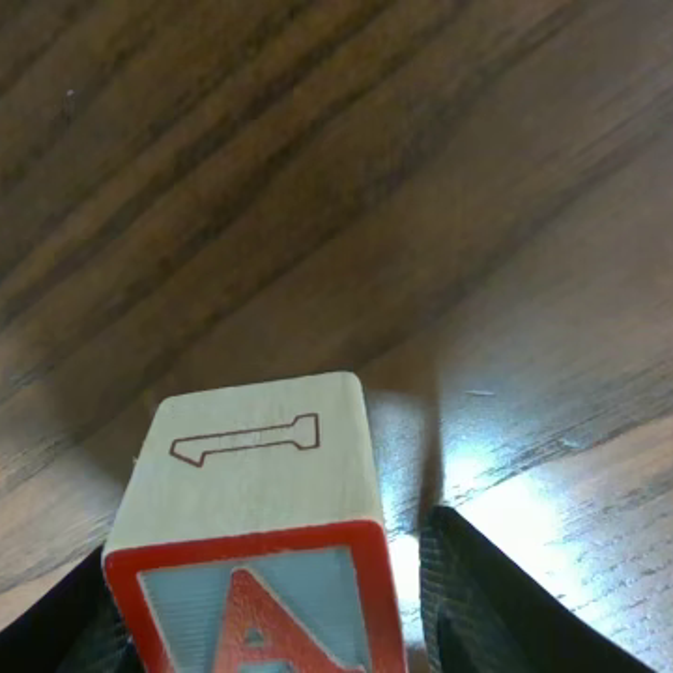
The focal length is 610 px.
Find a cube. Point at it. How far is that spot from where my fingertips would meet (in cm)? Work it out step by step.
Where the fingertips would meet: at (286, 556), depth ≈ 9.5 cm
Cube: at (245, 554), depth ≈ 6.3 cm
Forward = object depth - fingertip depth = 6.3 - 9.5 = -3.2 cm
Right of the fingertips ≈ -0.4 cm
Down from the fingertips ≈ -1.2 cm
Straight-line distance = √(forward² + right² + down²) = √((-3.2)² + (-0.4)² + (-1.2)²) = 3.4 cm
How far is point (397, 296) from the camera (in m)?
0.082
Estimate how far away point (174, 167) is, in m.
0.075
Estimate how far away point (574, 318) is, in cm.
8.3
